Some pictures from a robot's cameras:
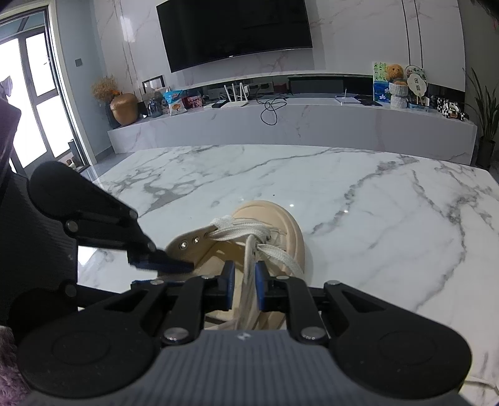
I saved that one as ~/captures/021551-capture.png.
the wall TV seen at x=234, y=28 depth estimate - 1.34 metres
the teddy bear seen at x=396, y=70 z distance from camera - 1.11 metres
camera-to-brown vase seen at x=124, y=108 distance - 2.07 metres
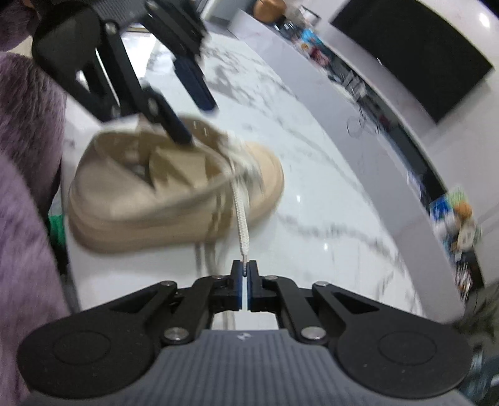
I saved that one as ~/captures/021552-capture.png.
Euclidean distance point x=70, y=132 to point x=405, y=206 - 1.62 metres
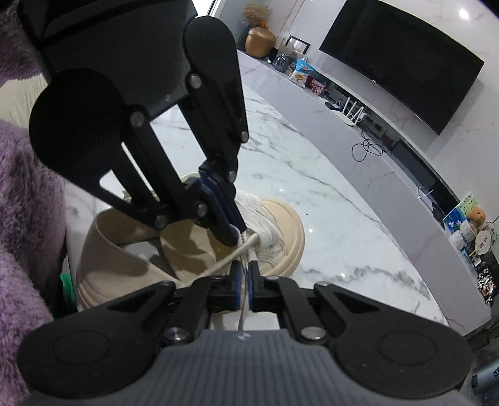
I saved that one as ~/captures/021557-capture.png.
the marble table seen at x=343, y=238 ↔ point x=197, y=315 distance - 0.37 metres
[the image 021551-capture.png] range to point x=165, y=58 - 1.78 metres
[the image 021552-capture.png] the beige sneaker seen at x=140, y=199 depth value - 0.18 metres
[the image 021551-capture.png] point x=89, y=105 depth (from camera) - 2.14 metres
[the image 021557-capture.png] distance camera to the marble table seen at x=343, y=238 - 0.39 metres
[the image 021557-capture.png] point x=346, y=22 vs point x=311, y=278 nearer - Point x=311, y=278
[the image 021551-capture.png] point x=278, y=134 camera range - 1.60 metres
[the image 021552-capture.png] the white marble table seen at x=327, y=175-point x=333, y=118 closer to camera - The white marble table seen at x=327, y=175
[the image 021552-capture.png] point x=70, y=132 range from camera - 0.24 metres
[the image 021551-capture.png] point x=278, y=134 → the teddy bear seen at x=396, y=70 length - 1.00 metres
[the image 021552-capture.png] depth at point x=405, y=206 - 1.24 metres
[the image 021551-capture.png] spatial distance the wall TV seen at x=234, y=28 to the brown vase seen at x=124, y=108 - 1.43 metres
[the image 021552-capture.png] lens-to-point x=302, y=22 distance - 1.69 metres
